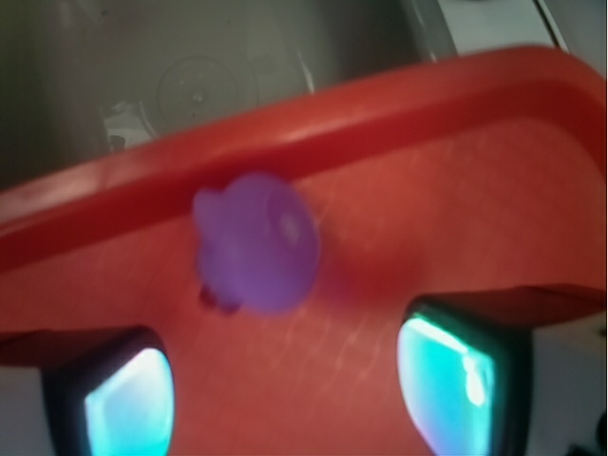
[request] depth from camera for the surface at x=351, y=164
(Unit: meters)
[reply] 0.089 m
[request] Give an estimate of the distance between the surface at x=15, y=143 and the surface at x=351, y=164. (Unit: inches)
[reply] 6.0 in
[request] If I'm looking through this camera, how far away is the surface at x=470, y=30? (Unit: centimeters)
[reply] 9.7 cm
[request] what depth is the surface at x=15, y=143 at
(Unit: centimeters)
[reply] 13.3 cm
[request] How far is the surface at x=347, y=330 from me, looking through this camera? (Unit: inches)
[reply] 3.5 in
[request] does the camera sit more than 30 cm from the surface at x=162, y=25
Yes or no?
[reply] no
